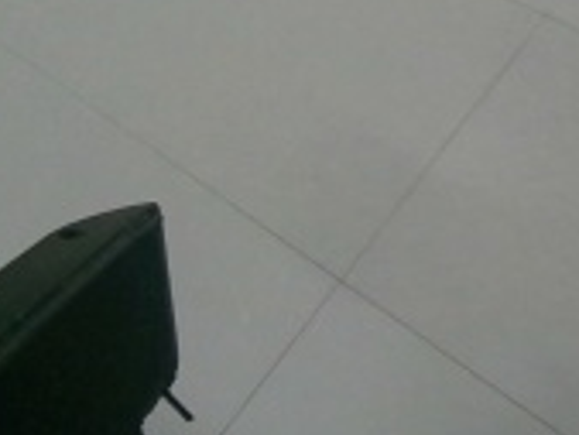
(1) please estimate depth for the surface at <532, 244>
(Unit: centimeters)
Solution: 17.4 cm.
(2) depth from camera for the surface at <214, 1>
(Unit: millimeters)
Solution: 244 mm.
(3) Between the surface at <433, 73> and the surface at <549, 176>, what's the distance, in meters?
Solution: 0.046 m.
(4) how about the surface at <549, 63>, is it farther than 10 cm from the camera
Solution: Yes.
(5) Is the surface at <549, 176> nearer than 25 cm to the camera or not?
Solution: Yes.
